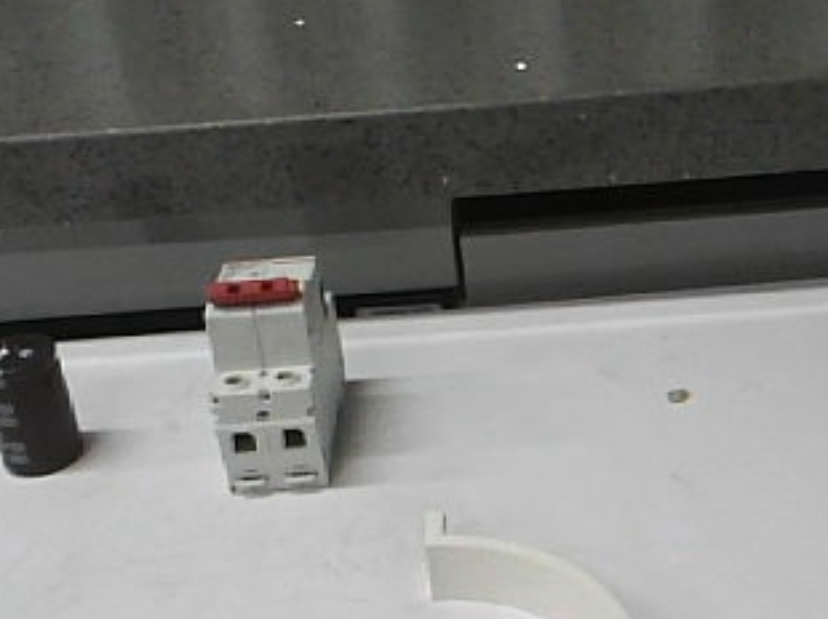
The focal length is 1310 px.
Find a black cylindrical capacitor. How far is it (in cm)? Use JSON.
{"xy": [20, 374], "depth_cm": 47.6}
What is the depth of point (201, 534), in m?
0.454
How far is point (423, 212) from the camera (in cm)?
57.4
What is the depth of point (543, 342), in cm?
55.3
